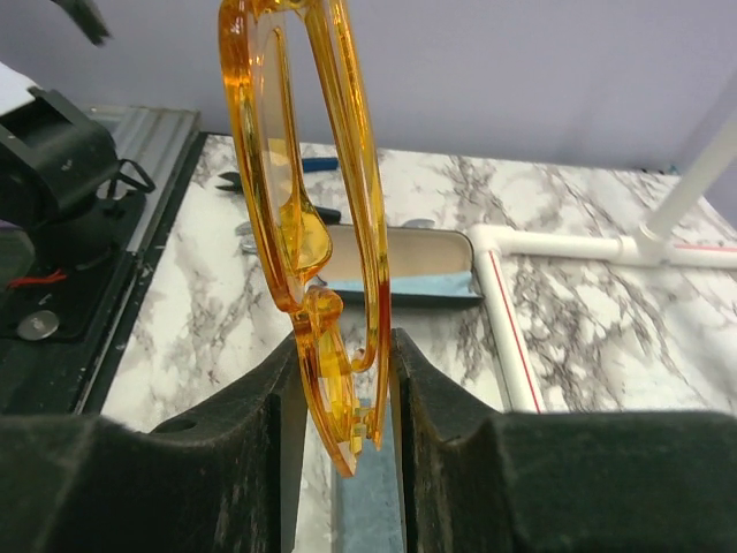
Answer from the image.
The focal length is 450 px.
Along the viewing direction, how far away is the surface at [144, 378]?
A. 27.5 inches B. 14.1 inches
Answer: B
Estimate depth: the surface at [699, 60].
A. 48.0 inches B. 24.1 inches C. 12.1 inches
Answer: B
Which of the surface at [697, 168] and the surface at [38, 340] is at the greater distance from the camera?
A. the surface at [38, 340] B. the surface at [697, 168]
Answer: B
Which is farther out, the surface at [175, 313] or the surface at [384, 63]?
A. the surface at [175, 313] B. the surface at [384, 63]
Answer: B
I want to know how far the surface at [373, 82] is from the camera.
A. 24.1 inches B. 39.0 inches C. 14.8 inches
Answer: A
